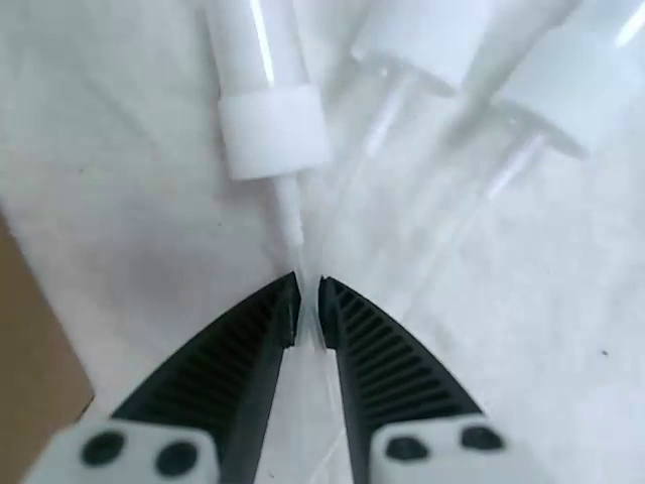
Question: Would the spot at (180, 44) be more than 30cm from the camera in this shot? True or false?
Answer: false

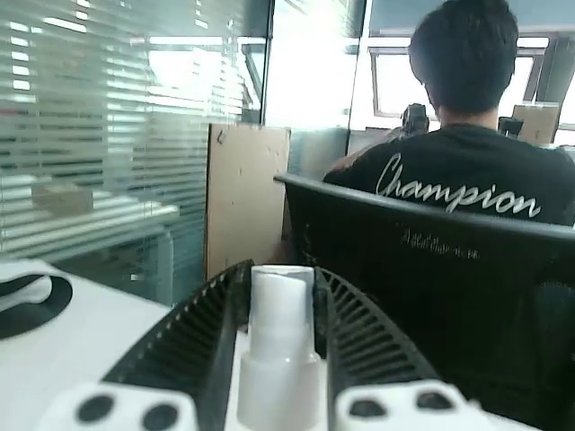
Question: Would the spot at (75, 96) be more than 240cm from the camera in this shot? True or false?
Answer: false

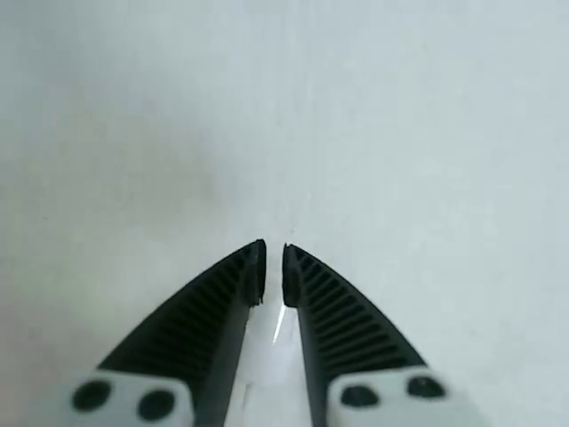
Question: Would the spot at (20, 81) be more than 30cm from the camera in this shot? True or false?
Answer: false

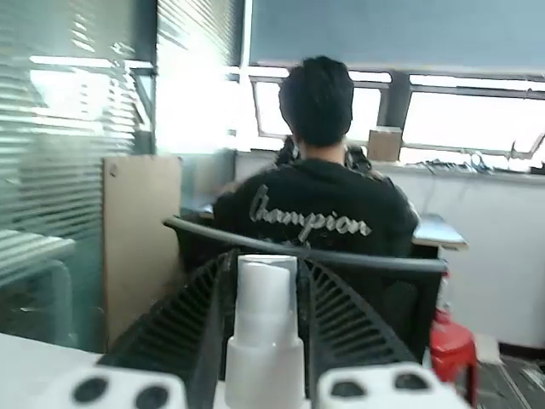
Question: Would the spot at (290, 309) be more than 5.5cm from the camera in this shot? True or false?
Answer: true

